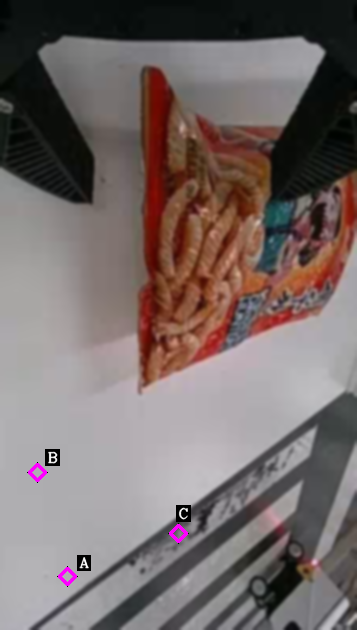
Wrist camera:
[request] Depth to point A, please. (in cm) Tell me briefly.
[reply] The scene depth at point A is 33.2 cm.
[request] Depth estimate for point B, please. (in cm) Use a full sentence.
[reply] The distance from the camera to point B is 25.7 cm.
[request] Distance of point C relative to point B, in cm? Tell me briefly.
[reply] From point B to point C it is 222.3 cm.
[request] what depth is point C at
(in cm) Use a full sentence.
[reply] The distance from the camera to point C comes out to 209.0 cm.
